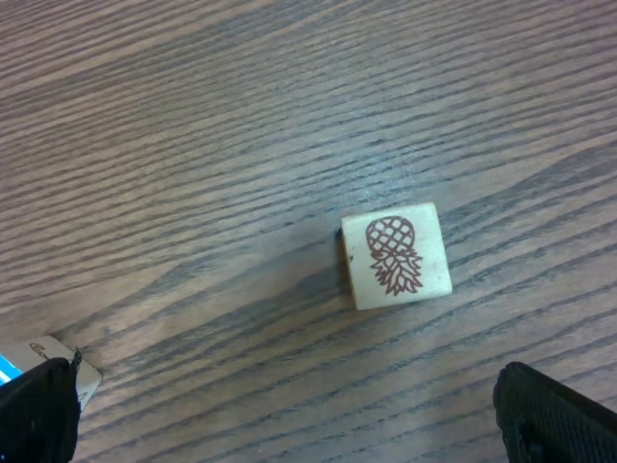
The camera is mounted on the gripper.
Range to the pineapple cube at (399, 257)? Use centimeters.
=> around 13cm
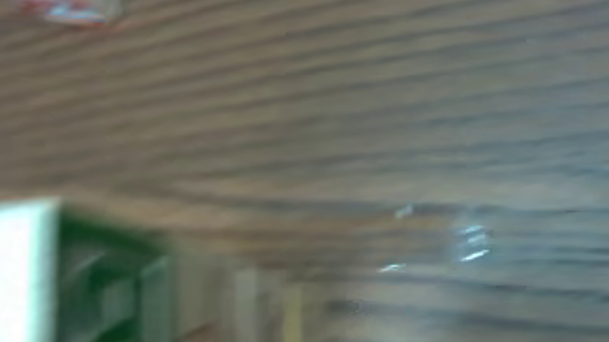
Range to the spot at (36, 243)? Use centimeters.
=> around 7cm
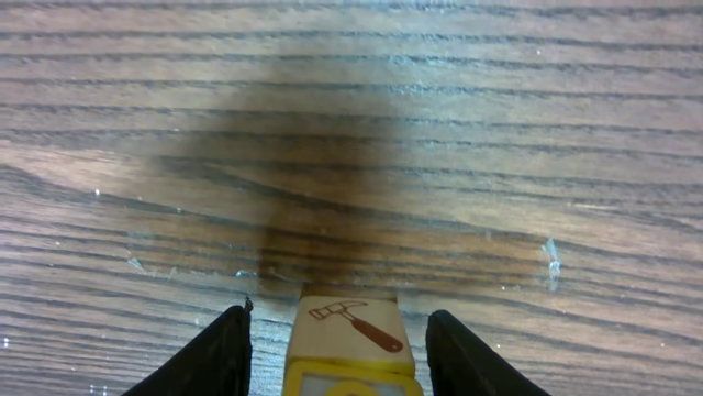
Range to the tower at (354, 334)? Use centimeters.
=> around 9cm
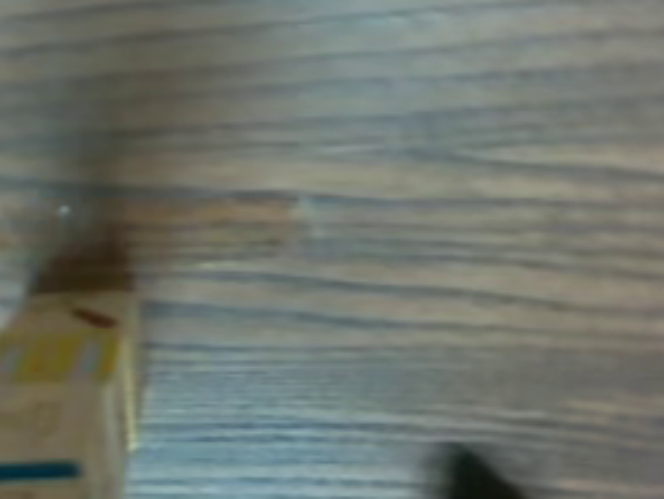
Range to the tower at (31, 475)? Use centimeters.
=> around 13cm
